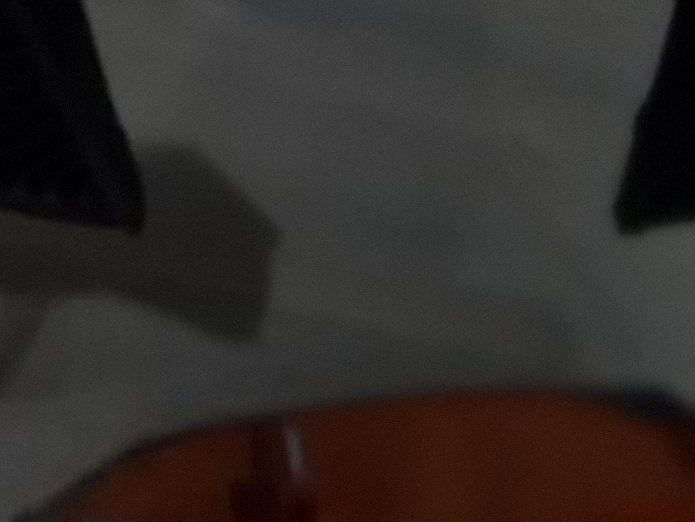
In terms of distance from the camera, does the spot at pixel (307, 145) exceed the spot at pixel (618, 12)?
no
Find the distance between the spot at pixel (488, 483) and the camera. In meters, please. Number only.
0.289
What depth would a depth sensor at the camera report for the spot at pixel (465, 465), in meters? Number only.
0.294
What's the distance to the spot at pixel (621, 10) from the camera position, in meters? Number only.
0.422
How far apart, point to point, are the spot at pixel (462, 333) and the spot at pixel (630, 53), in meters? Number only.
0.142
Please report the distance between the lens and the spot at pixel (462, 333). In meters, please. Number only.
0.365
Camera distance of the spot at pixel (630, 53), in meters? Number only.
0.421
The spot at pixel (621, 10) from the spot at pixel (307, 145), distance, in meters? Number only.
0.155
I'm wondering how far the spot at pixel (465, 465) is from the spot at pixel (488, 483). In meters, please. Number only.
0.009
